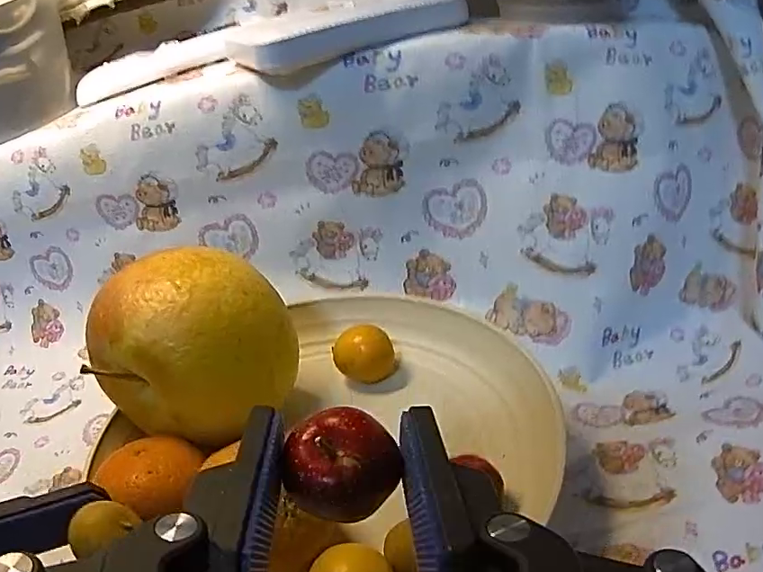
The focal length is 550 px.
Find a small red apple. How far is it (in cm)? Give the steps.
Location: (338, 459)
Endpoints: (298, 505), (380, 424)
Size in the image = √((380 - 298)² + (505 - 424)²) = 115 px
True size ≈ 2.5 cm
Depth = focal length · true size / size in the image = 550 · 2.5 / 115 = 12.0 cm
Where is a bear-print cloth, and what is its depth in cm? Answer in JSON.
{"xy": [578, 187], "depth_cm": 27.6}
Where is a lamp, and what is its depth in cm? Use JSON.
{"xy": [408, 4], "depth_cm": 26.7}
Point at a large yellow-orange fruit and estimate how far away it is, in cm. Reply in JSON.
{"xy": [188, 333], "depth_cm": 19.1}
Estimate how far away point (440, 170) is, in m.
0.294
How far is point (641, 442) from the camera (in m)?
0.214
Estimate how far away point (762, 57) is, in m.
0.216
